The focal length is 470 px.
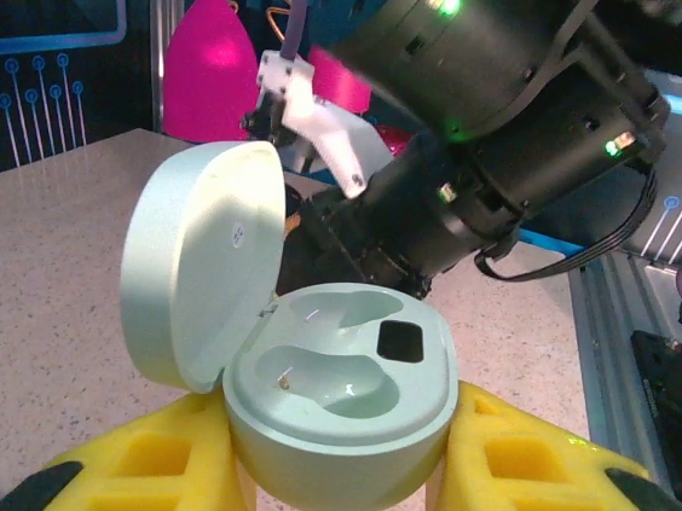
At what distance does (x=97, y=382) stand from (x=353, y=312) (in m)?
0.306

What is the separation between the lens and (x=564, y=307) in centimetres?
52.5

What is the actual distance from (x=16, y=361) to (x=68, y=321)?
0.166 ft

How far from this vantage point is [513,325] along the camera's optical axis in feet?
1.580

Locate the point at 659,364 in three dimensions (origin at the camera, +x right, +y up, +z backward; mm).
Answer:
(306, -104, -454)

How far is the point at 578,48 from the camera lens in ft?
0.459

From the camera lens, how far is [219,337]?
8.8 centimetres

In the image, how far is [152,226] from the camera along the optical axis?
0.200ft

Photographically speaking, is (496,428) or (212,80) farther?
(212,80)

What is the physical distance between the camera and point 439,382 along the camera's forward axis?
0.076 m

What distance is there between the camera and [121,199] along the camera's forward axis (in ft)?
1.881

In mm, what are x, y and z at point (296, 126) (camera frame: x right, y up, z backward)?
(-21, 61, -219)

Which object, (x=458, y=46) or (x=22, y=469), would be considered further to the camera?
(x=22, y=469)

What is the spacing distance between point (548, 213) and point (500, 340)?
30.7 centimetres

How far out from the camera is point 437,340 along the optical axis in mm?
89

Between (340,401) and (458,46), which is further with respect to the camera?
(458,46)

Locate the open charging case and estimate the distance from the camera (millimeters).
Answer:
[341, 419], 67 millimeters

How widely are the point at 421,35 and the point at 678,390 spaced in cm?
41.0
